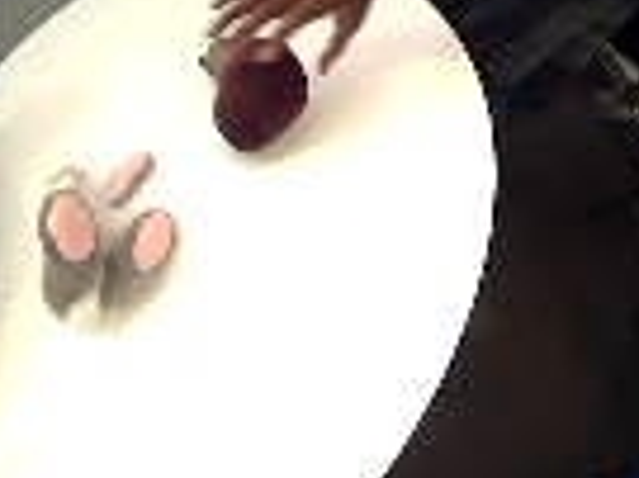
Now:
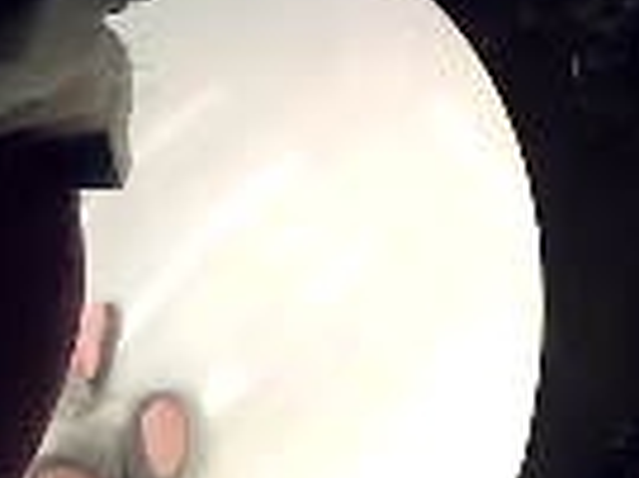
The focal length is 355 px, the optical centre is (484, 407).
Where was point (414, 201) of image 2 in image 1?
[398, 144]
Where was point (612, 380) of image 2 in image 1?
[581, 434]
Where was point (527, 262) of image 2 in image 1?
[480, 207]
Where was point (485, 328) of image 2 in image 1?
[432, 243]
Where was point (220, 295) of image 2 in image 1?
[234, 167]
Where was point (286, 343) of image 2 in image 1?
[268, 209]
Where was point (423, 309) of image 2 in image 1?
[383, 215]
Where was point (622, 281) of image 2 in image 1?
[601, 342]
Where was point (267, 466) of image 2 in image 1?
[213, 298]
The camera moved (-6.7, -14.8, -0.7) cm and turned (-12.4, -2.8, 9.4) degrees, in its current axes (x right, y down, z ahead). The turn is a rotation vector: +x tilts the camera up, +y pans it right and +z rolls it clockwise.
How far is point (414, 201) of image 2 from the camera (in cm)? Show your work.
Match in image 1: (398, 144)
Lens distortion: too large to triangulate
Estimated depth: about 25.5 cm
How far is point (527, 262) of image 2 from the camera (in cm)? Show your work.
Match in image 1: (480, 207)
Lens distortion: too large to triangulate
Estimated depth: about 29.8 cm
